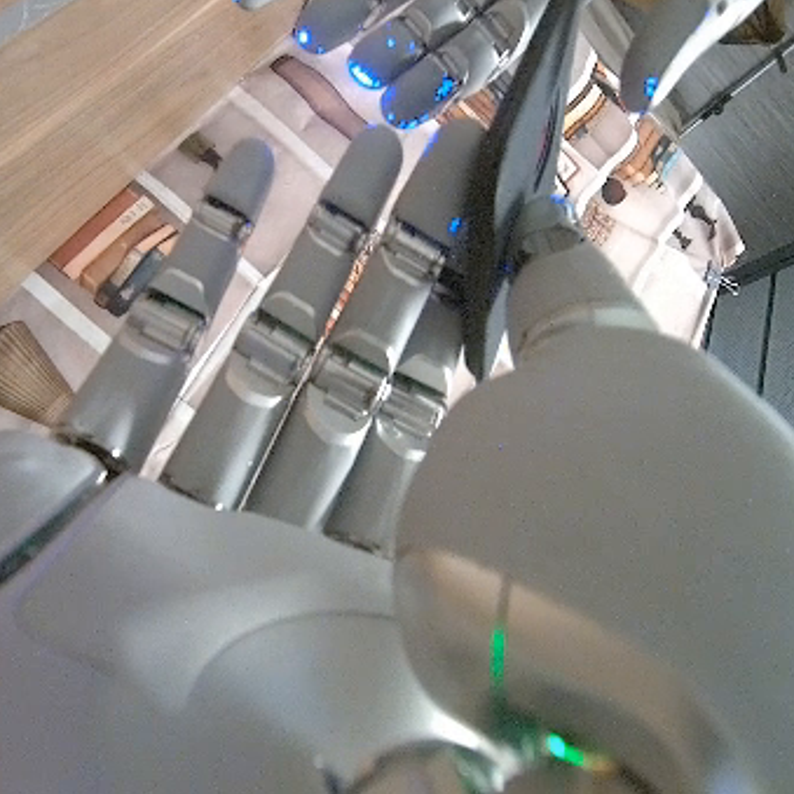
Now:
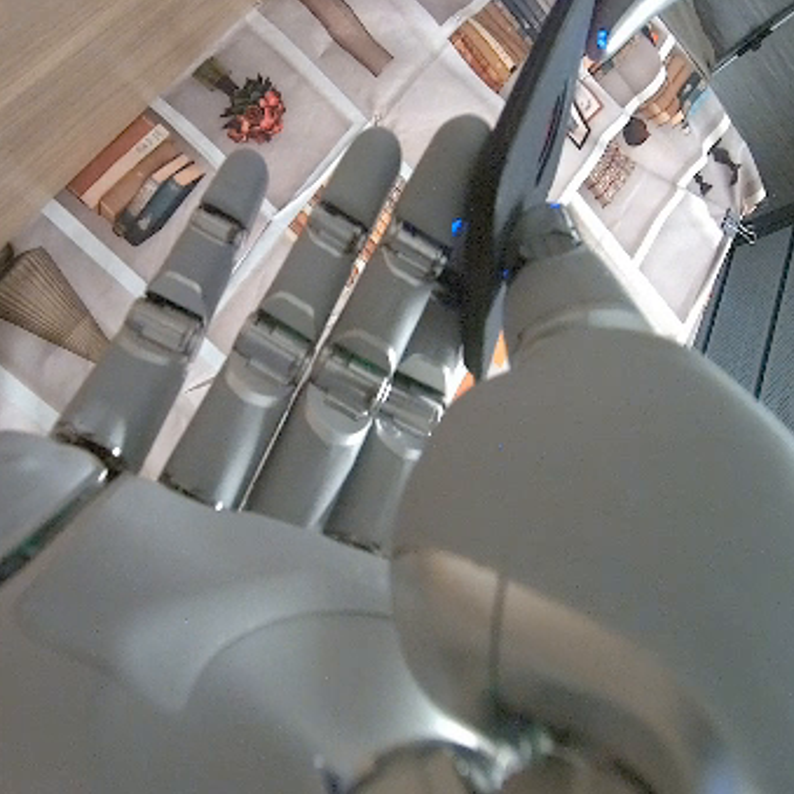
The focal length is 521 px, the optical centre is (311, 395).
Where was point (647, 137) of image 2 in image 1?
[625, 196]
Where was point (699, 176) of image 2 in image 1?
[678, 232]
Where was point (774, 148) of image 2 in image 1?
[745, 203]
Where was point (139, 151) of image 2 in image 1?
[123, 222]
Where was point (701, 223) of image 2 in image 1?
[684, 276]
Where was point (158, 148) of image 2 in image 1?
[142, 219]
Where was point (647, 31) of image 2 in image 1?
[616, 99]
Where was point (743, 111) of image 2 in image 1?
[712, 169]
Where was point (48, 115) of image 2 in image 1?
[26, 191]
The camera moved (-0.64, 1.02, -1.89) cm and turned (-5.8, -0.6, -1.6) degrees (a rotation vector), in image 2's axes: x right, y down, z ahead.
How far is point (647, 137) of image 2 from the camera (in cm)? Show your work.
In image 1: (625, 196)
Lens distortion: small, but non-square pixels can throw off triangulation
Depth ≈ 90.3 cm
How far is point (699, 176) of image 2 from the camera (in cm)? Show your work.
In image 1: (678, 232)
Lens distortion: small, but non-square pixels can throw off triangulation
Depth ≈ 94.2 cm
